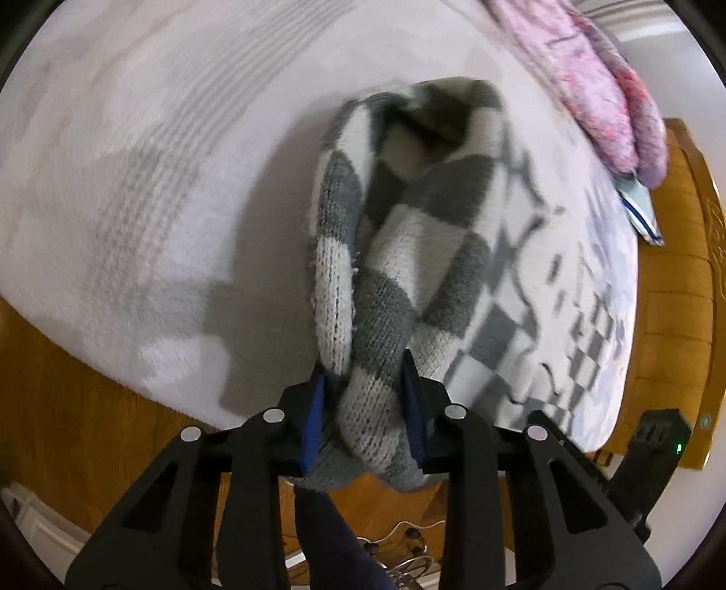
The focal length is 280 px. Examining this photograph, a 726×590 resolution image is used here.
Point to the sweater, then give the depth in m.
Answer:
(377, 281), 0.137 m

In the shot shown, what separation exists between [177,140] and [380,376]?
0.194 metres

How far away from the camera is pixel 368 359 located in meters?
0.116

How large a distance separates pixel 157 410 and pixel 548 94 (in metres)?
1.281

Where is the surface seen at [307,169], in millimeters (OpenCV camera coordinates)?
(-38, -84, 177)

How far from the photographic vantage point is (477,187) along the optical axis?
14.5cm

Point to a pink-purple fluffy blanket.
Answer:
[604,90]

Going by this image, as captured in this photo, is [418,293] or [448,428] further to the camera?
[418,293]

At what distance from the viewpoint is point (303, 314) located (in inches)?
7.03

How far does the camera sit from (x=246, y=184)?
0.160m

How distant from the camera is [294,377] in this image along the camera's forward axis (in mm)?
178

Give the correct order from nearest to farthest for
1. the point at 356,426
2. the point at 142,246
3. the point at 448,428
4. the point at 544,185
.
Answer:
the point at 448,428 < the point at 356,426 < the point at 142,246 < the point at 544,185

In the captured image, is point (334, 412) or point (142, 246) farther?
point (142, 246)

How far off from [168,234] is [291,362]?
0.118 m

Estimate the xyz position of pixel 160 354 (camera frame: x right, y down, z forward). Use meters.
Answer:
(-0.132, 0.042, 0.143)

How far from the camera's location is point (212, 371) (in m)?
0.158

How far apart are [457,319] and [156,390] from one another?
0.196 meters

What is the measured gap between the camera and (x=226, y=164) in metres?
0.154

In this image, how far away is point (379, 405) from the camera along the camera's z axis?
0.108 m

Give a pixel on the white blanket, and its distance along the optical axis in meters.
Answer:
(136,181), 0.128 meters
